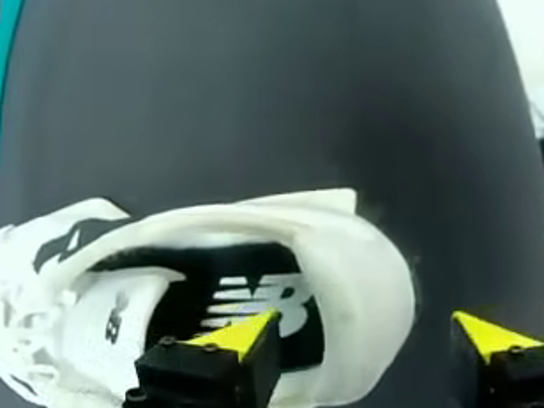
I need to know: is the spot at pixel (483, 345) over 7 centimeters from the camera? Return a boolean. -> True
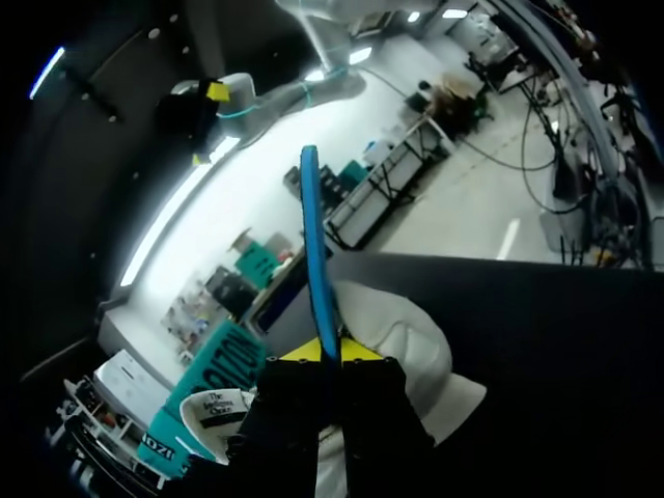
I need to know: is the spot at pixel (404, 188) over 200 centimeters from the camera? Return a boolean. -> True
